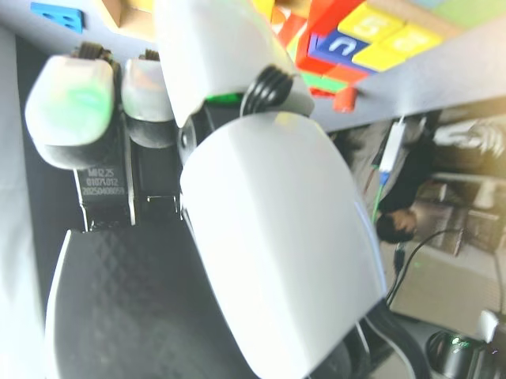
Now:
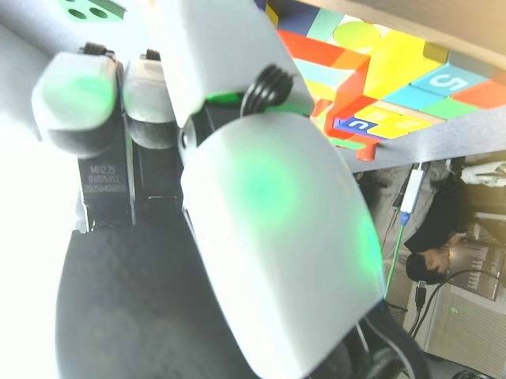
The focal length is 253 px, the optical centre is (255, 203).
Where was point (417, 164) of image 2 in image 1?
[397, 119]
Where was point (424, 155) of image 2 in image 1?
[408, 106]
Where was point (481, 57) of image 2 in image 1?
out of view
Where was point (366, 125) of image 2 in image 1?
[352, 46]
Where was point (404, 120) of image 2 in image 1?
[406, 33]
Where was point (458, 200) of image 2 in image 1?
[429, 162]
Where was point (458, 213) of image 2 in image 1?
[428, 174]
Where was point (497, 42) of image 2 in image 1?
out of view
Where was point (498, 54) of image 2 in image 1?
out of view
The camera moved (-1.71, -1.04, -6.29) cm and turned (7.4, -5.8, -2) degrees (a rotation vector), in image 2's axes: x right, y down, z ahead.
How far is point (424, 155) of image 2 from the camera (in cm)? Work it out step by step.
In image 1: (408, 106)
Lens distortion: too large to triangulate
Depth ≈ 42.7 cm
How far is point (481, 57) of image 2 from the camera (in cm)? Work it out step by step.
In image 1: out of view, so can't triangulate
Depth ≈ 12.5 cm
